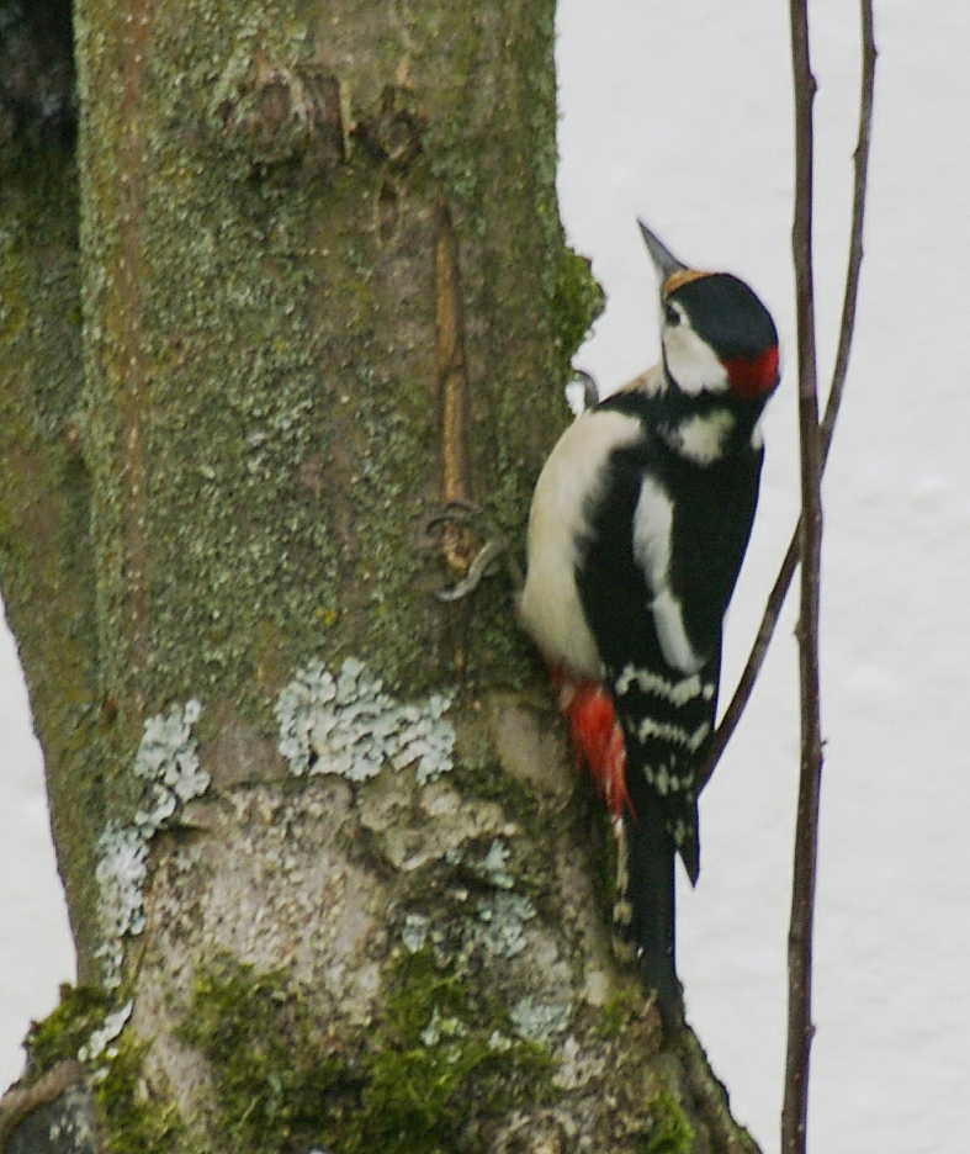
The z-distance from the camera to the woodpecker seen at column 656, row 580 is 725 mm.
